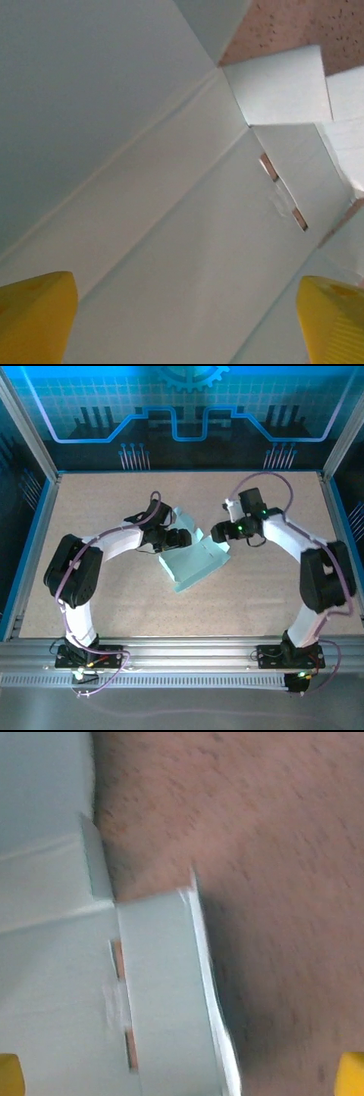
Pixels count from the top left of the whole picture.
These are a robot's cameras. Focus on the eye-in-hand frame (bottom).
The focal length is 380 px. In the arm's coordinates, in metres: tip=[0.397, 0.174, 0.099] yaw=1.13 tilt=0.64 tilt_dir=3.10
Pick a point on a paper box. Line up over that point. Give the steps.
Paper box: at (5, 936)
Spot straight below the gripper: (229, 1028)
Offset right in the image: about -0.127 m
Offset up in the image: about 0.047 m
Image right, in the arm's axes = (cos(yaw), sin(yaw)) = (cos(1.13), sin(1.13)) = (0.427, 0.904)
Image up, in the arm's axes = (-sin(yaw), cos(yaw)) = (-0.904, 0.427)
Move = offset right * image right + offset up * image up = -0.127 * (0.427, 0.904) + 0.047 * (-0.904, 0.427) = (-0.097, -0.095) m
Goal = tip + move = (0.397, 0.174) + (-0.097, -0.095) = (0.300, 0.079) m
Length of the move = sqrt((-0.097)^2 + (-0.095)^2) = 0.136 m
Lined up before the move (within 0.02 m)? 0.136 >= 0.02, so no
